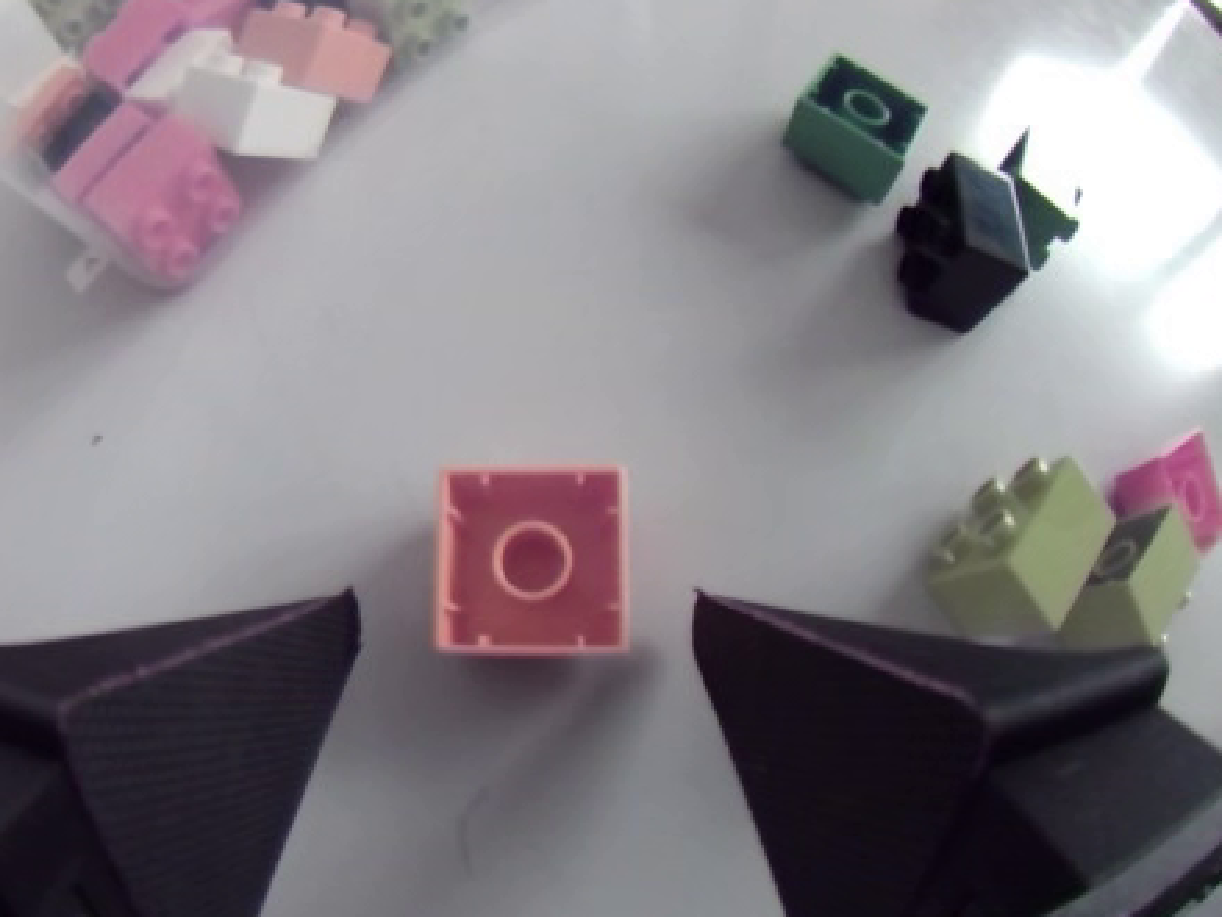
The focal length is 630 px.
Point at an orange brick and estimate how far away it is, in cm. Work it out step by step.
Pixel: (529, 559)
Edges: (440, 559), (623, 559)
Size in the image = 623 - 440 = 183 px
Real size ≈ 3.0 cm
Depth = focal length * real size / size in the image = 630 * 3.0 / 183 = 10.3 cm
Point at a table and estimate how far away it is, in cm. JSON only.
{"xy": [218, 409], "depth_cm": 13.9}
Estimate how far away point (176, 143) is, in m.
0.121
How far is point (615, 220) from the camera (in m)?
0.146
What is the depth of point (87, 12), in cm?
14.1
